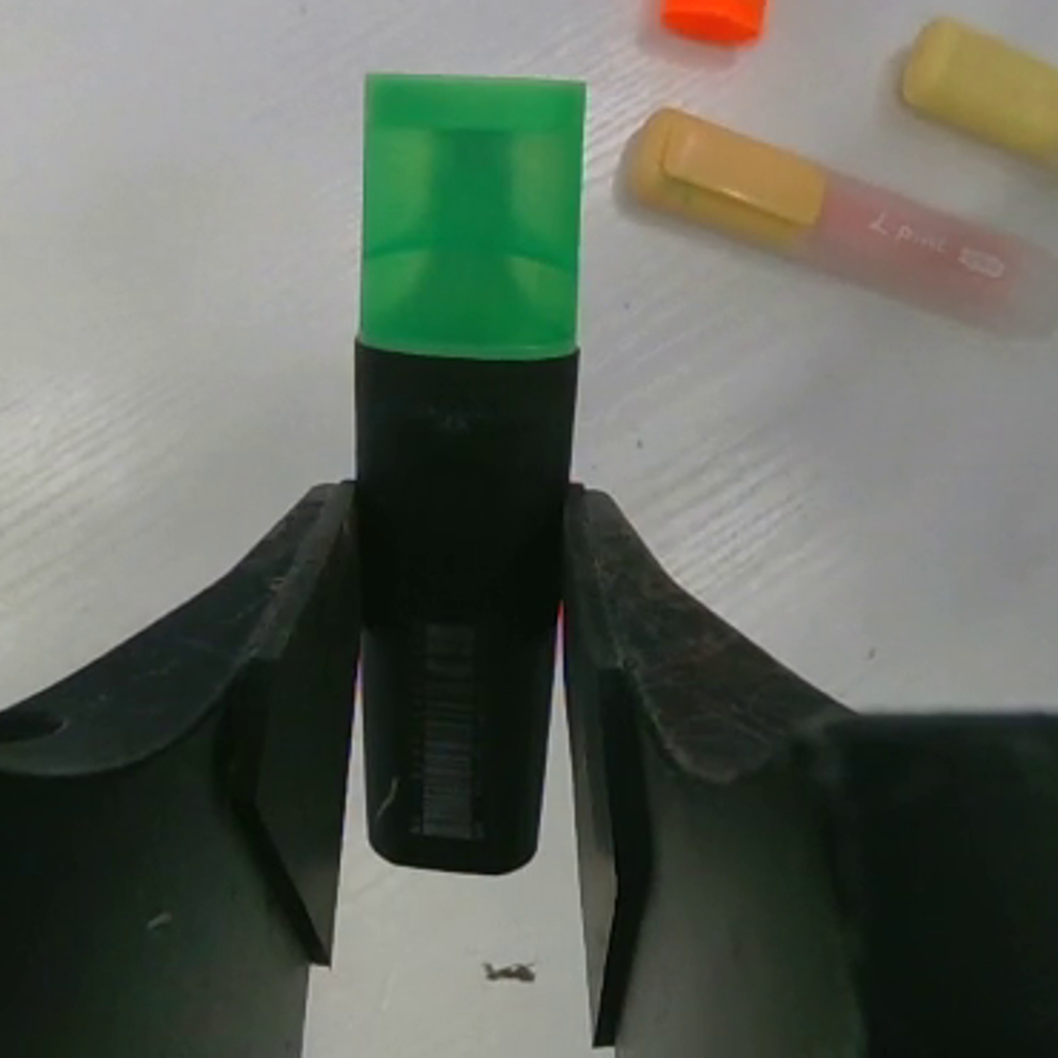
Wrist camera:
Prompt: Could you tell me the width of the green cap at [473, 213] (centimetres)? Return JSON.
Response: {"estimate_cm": 2.5}

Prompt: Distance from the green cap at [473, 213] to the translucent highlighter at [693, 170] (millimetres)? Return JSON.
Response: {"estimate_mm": 145}

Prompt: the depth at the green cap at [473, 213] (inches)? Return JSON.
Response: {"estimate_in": 5.0}

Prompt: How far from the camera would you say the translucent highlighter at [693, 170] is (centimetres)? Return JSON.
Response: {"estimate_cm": 26.1}

